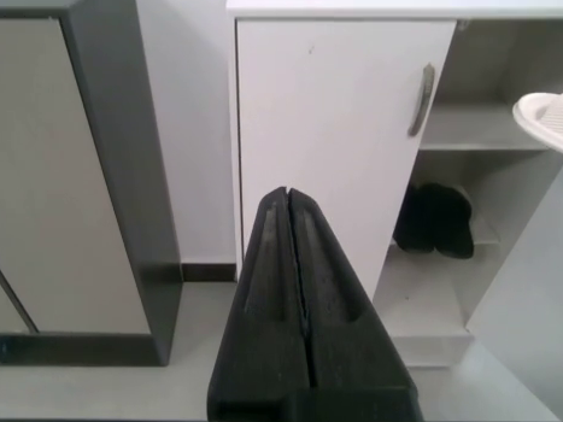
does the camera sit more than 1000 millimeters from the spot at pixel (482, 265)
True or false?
False.
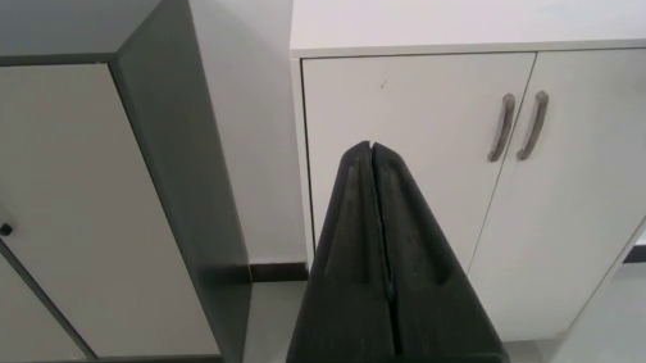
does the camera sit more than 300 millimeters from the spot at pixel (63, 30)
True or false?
True.
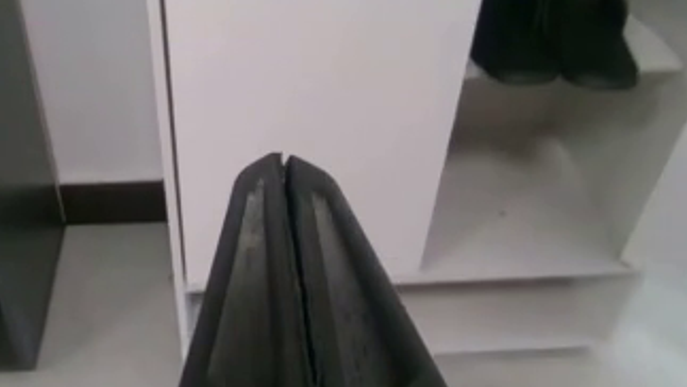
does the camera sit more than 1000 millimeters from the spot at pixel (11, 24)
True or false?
False.
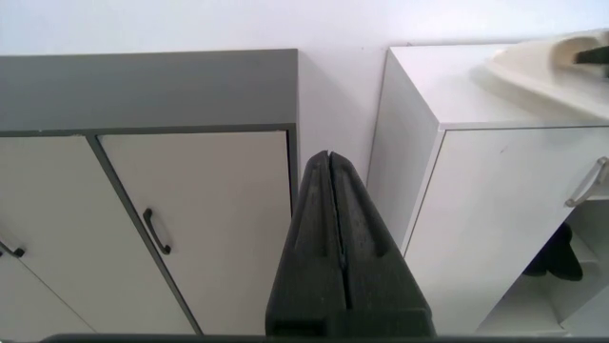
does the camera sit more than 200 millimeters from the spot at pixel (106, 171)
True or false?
True.
